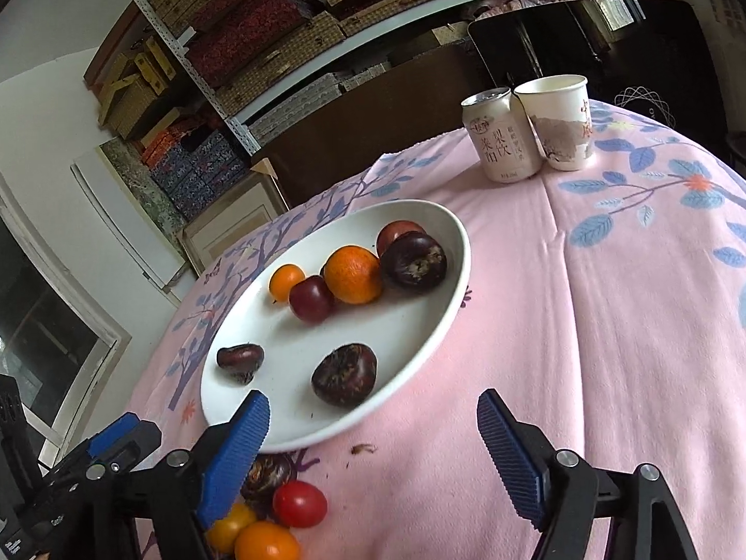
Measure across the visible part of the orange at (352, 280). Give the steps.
Real size ≈ 4.5 cm
Edges: (347, 245), (356, 304)
Size in pixels = √((356 − 347)² + (304 − 245)²) = 60 px
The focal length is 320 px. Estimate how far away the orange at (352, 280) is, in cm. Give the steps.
Depth = focal length × real size ÷ size in pixels = 320 × 4.5 ÷ 60 = 24.0 cm
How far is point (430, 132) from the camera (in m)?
0.942
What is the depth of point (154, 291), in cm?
123.9
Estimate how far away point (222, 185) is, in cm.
127.5
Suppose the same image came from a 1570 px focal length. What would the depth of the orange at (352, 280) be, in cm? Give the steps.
Depth = focal length × real size ÷ size in pixels = 1570 × 4.5 ÷ 60 = 117.8 cm
